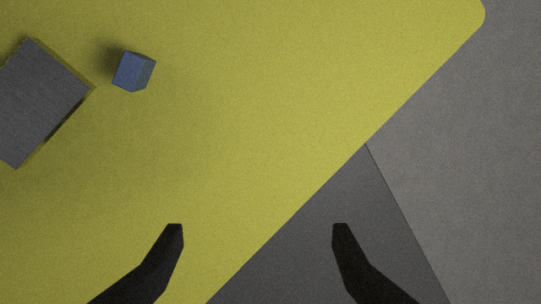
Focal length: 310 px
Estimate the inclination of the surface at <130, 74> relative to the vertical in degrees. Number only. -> 90
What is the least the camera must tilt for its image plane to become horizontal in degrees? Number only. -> 18
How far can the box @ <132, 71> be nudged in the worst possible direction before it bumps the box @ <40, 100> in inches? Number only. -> 1.1
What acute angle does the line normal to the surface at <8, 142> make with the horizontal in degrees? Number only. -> 90
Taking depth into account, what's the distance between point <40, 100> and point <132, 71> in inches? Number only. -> 3.7
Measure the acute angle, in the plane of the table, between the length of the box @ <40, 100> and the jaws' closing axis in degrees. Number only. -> 45
